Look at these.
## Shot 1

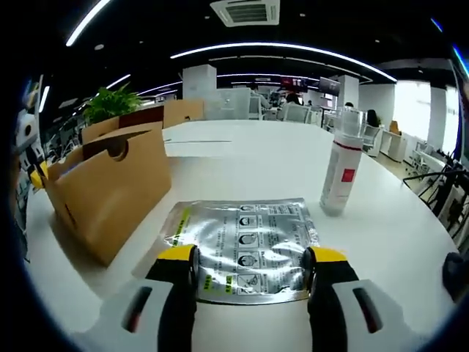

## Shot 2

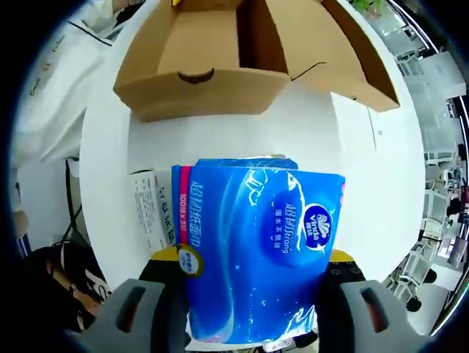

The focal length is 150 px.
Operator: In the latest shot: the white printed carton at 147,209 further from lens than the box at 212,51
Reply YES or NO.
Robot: NO.
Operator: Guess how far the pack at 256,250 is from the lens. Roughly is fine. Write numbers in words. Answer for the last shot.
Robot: Six centimetres.
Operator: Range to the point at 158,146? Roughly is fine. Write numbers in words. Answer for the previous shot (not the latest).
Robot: Seventeen centimetres.
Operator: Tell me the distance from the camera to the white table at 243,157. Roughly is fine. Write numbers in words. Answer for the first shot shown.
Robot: Thirty-three centimetres.
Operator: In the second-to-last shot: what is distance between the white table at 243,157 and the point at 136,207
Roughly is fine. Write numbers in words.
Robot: Twenty-three centimetres.
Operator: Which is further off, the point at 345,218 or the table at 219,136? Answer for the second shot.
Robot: The point at 345,218.
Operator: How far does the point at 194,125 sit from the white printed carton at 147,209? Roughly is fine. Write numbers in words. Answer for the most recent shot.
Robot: Twelve centimetres.
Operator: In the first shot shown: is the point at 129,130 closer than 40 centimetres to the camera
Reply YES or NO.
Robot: YES.
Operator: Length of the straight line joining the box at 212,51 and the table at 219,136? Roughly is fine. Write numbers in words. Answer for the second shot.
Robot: Fourteen centimetres.
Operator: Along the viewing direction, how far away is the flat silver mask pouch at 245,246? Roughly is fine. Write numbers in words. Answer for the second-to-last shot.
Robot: Twelve centimetres.
